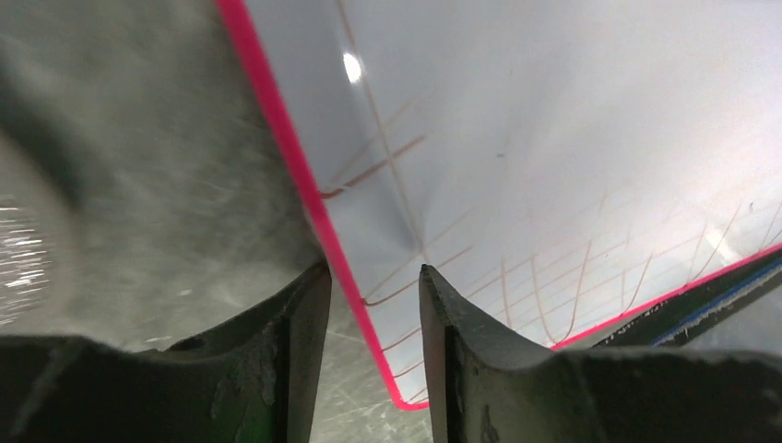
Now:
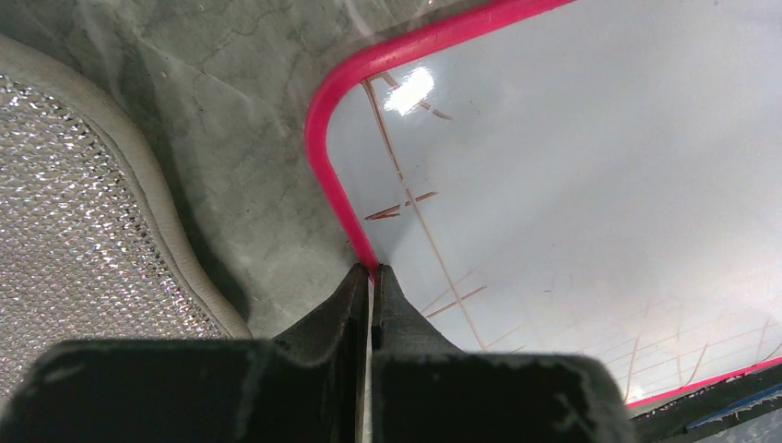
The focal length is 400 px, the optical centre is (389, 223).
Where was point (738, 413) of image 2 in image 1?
[687, 330]
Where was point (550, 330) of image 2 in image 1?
[507, 223]
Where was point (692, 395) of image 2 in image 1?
[647, 313]
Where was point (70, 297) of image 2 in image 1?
out of view
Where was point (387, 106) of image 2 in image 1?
out of view
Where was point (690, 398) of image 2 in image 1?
[646, 316]
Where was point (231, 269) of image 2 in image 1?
[18, 95]
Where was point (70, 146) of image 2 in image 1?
out of view
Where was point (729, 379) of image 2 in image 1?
[682, 290]
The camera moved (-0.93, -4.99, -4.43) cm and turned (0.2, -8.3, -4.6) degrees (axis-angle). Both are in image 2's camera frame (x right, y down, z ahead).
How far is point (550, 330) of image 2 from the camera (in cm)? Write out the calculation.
Same point in image 1: (507, 223)
Lens distortion: small
Without the rotation = (507, 223) rotated by (-0.2, 8.3, 4.6) degrees = (573, 237)
Parallax in y = 237 - 330 = -93 px
Pixels from centre = 237 - 223 = 14 px
Depth = (focal length * move down - pixels from centre * move ahead) / parallax = (400 * (-4.99) - 14 * (-4.43)) / (-93) = (-1996 - (-62.02)) / (-93) = -1933.98 / (-93) = 20.8 cm
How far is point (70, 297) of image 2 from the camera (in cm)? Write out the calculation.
Same point in image 1: out of view, so can't triangulate
Depth by eye: about 11.7 cm
